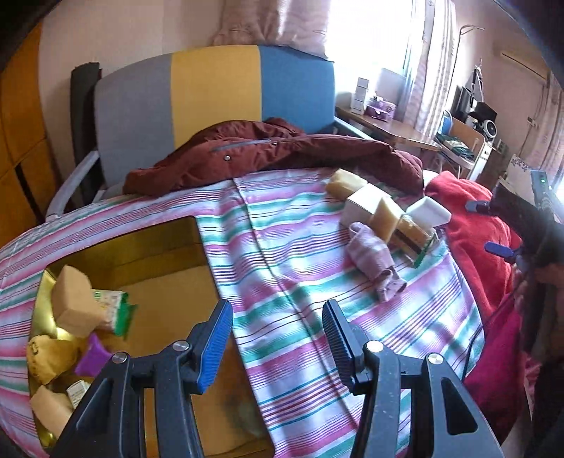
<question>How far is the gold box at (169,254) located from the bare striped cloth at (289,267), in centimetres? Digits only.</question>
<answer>17.0</answer>
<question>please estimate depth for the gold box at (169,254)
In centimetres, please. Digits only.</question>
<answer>28.2</answer>
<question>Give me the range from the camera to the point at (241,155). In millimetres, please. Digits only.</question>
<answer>399</answer>
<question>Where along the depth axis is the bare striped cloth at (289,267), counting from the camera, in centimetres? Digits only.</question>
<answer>27.5</answer>
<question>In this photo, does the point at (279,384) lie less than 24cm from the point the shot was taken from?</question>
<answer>yes</answer>
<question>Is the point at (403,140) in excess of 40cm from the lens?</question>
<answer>yes</answer>
